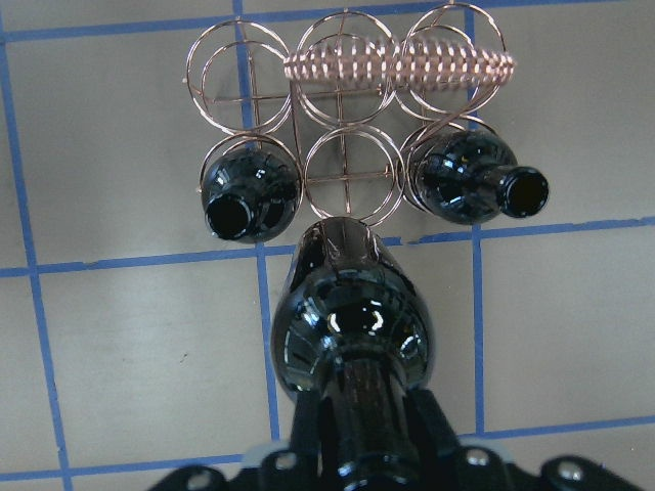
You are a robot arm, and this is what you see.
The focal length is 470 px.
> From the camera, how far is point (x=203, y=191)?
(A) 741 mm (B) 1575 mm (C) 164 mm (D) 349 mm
D
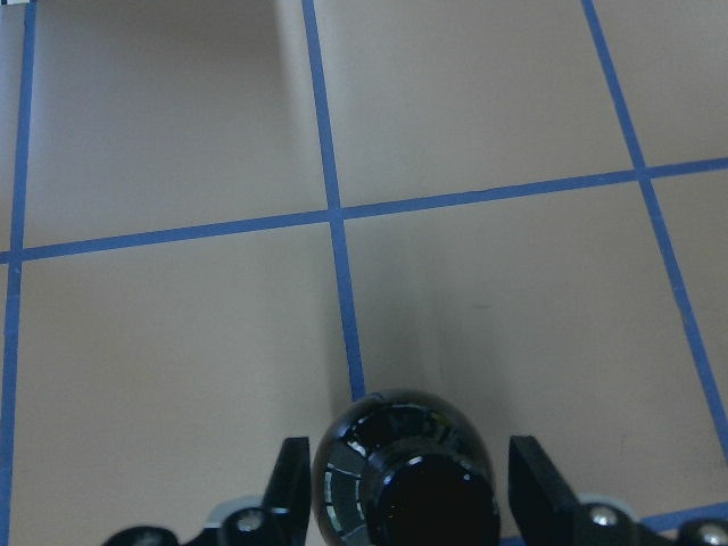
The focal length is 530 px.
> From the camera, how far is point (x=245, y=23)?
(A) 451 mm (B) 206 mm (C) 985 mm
A
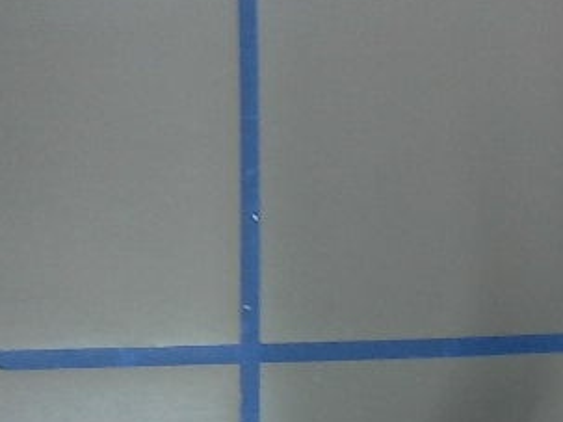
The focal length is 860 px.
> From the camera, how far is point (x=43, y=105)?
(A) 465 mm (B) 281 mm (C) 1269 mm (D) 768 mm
A
